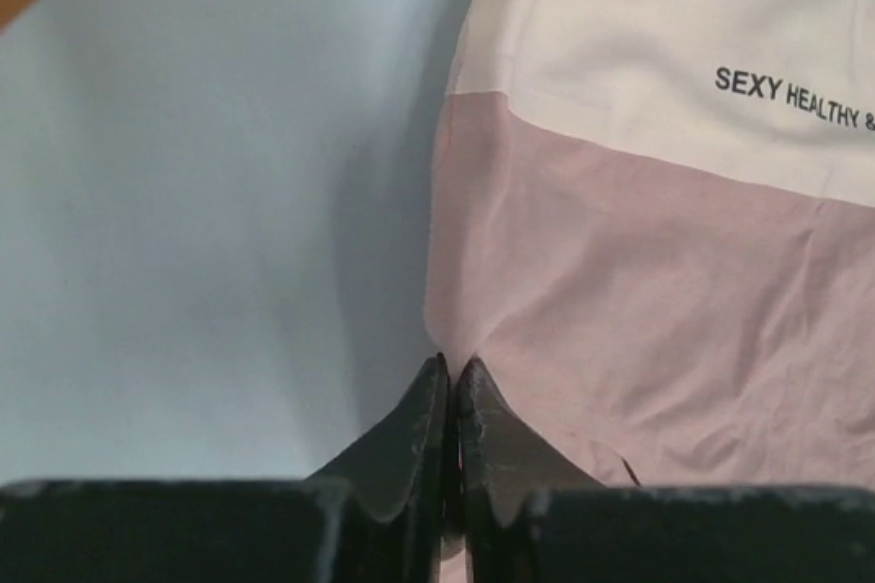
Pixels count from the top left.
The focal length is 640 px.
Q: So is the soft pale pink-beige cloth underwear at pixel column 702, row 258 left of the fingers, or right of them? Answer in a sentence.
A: From the hand's current position, the soft pale pink-beige cloth underwear at pixel column 702, row 258 is to the right.
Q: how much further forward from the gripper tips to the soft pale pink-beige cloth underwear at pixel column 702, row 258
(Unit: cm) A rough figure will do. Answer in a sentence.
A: Moving straight along its axis, the tool tip reaches the level of the soft pale pink-beige cloth underwear at pixel column 702, row 258 after 7 cm.
